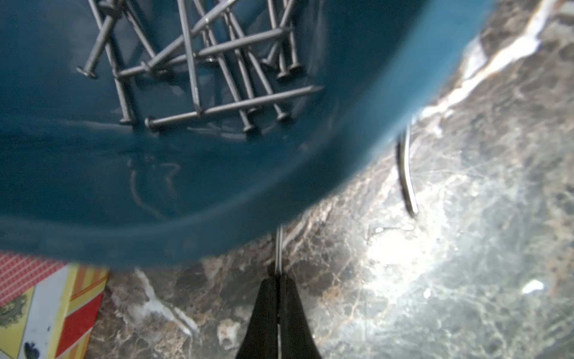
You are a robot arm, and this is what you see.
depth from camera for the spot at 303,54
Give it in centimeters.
The camera is 7.5 cm from the spot at 303,54.

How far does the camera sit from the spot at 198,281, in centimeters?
The depth is 10.2 cm.

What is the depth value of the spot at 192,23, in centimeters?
Roughly 7.7 cm from the viewpoint.

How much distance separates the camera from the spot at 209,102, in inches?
It's roughly 3.2 in from the lens.

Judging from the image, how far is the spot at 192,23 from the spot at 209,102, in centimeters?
Straight line: 2.8 cm.

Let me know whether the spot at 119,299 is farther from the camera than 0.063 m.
yes

